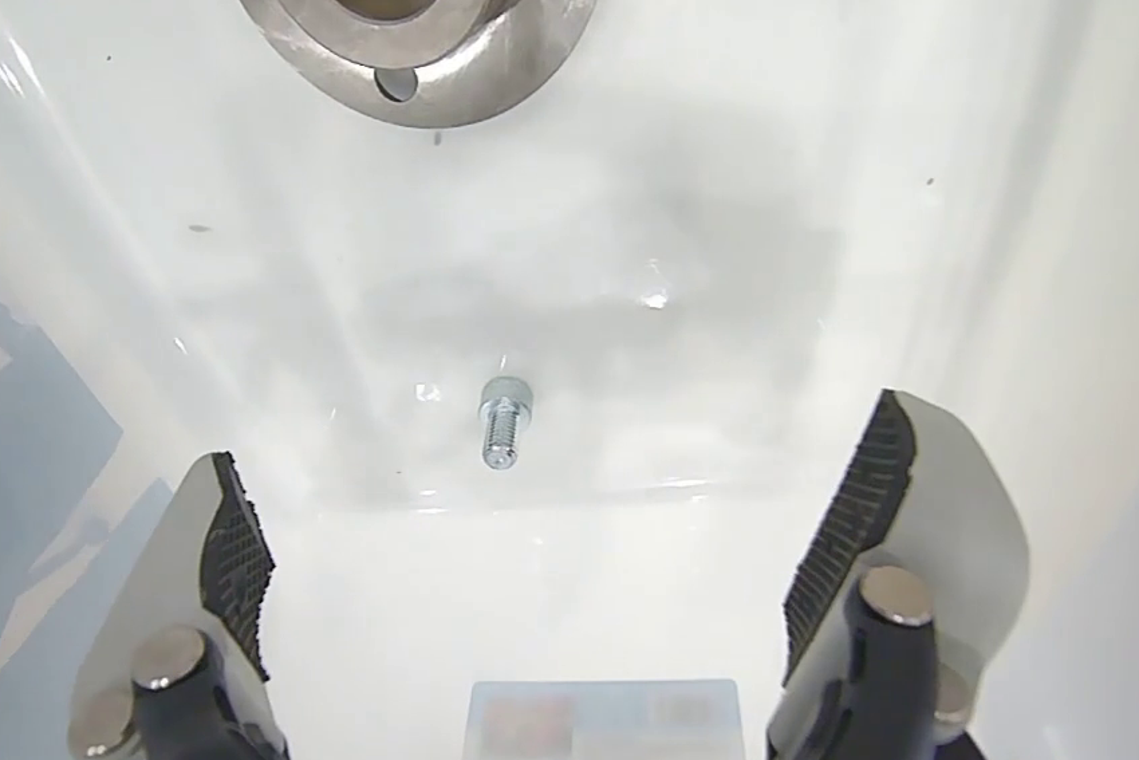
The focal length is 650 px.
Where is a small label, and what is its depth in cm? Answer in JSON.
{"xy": [602, 740], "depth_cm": 13.9}
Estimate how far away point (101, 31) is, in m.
0.103
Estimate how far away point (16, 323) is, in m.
0.143
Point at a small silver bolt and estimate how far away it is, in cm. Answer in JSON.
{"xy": [497, 436], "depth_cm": 15.5}
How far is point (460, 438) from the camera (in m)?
0.168
